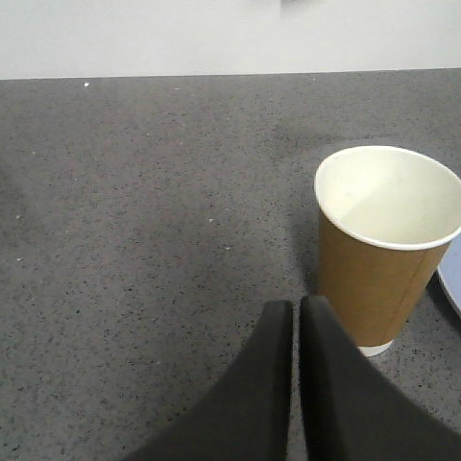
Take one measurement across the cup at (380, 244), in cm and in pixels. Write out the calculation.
Real span ≈ 7.5 cm
Edges: (319, 206), (430, 276)
Span in pixels = √((430 - 319)² + (276 - 206)²) = 131 px
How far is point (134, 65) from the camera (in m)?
0.599
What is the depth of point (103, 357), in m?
0.323
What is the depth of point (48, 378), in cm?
31.0
